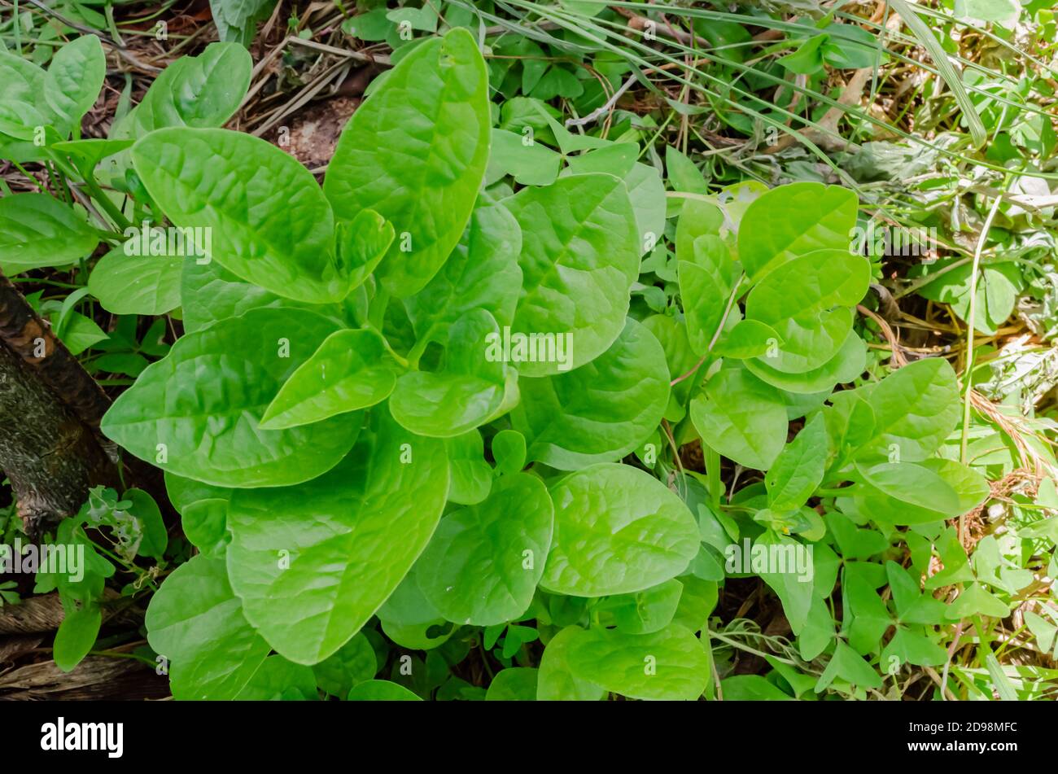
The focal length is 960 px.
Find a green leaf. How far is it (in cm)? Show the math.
Position in the image: (417, 155)
Edge pixels: (387, 289), (451, 31)
Span in the image = √((451 - 387)² + (289 - 31)²) = 266 px
Physical span ≈ 13.0 cm
Depth = focal length × physical span / span in the image = 960 × 13.0 / 266 = 46.9 cm
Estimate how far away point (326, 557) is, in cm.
45.4
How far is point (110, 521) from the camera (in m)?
0.610
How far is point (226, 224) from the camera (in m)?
0.461
